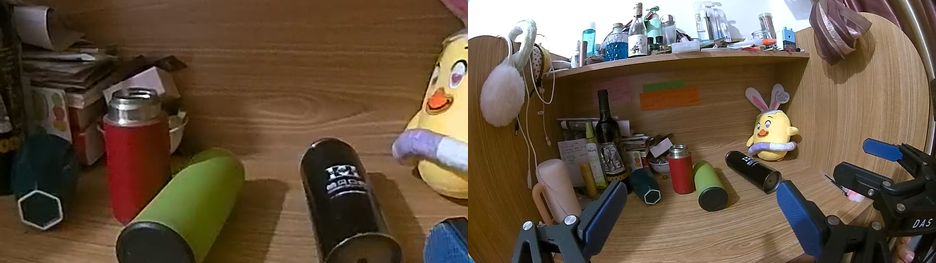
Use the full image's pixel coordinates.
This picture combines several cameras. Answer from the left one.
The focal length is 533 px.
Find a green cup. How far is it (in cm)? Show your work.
Location: (182, 222)
Opposite edges: (149, 200), (217, 239)
Apparent span = sqrt((217 - 149)^2 + (239 - 200)^2) = 78 px
Actual span ≈ 6.3 cm
Depth = focal length * actual span / apparent span = 533 * 6.3 / 78 = 43.1 cm
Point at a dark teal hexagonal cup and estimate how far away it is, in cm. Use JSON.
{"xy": [45, 184], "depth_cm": 49.1}
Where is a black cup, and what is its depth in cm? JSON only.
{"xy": [353, 222], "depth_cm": 37.8}
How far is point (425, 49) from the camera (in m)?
0.608
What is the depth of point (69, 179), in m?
0.522
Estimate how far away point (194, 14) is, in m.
0.671
